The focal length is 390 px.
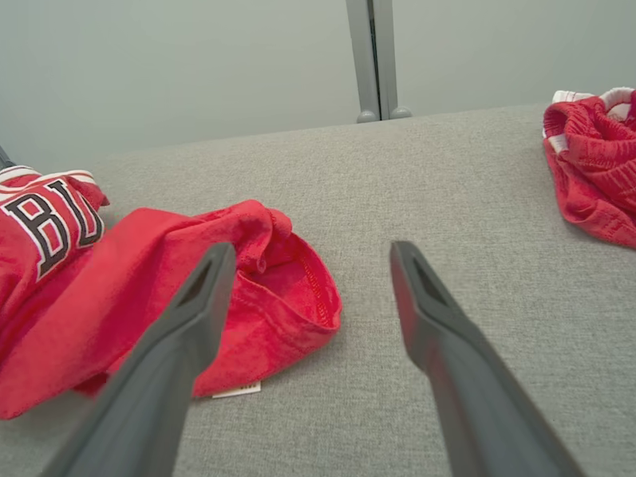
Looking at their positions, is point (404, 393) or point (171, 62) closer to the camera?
point (404, 393)

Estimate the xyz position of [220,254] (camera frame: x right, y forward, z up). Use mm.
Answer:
(-24, 99, -4)

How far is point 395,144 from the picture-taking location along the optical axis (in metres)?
0.378

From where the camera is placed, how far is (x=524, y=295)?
21.8 cm

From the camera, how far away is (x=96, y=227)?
0.895ft

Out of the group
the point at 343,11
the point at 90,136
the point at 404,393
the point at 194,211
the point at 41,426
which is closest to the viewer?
the point at 404,393

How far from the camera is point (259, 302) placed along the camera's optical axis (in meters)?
0.208

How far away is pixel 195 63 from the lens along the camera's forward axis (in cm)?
77.2

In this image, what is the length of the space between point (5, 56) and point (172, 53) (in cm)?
41.4

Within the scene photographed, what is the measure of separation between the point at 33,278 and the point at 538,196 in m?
0.321

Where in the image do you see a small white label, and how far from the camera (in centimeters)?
(236, 392), 20.5 centimeters

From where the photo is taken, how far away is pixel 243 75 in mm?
773

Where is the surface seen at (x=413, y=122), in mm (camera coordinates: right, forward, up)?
(105, 431, 127)

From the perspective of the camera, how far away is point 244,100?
0.806m

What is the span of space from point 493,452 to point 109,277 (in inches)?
7.83

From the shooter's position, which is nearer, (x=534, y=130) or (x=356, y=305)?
(x=356, y=305)

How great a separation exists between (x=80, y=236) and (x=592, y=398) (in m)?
0.296

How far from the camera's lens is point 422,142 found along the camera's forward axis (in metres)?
0.373
